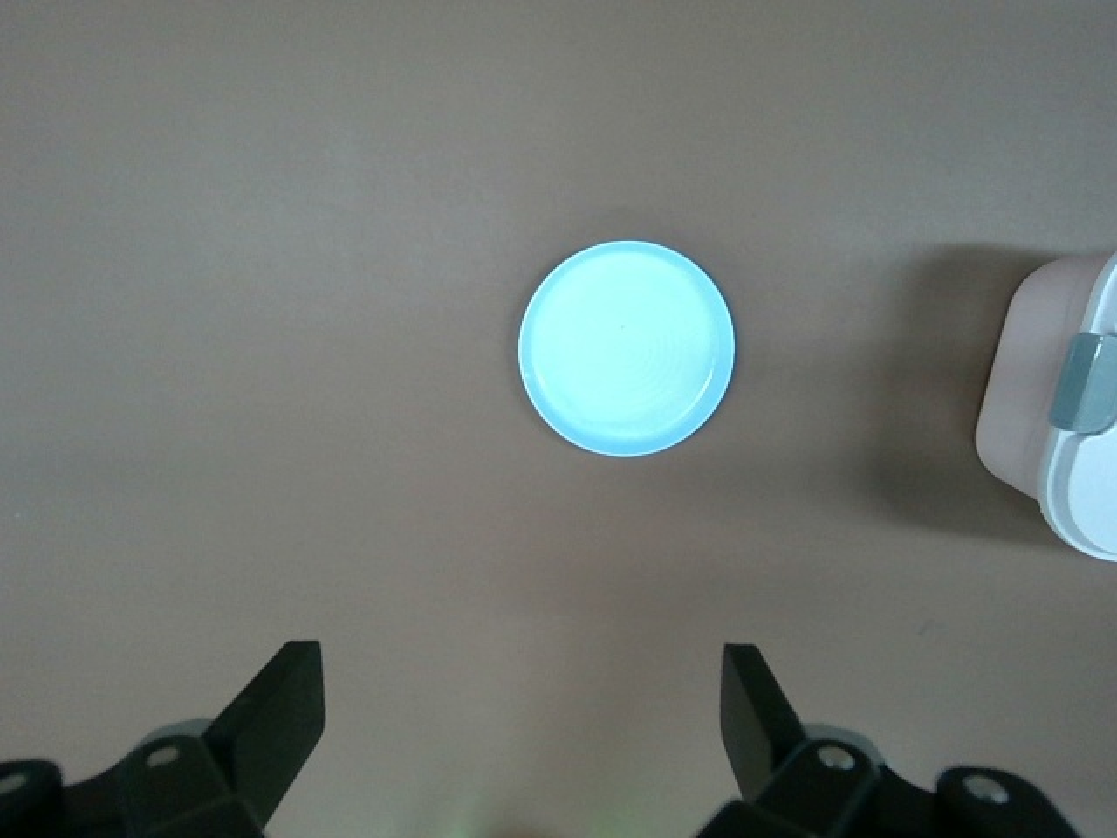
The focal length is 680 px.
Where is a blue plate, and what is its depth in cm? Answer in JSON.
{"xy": [625, 332], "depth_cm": 59.2}
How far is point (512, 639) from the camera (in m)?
0.660
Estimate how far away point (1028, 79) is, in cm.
54.6
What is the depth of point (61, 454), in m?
0.636
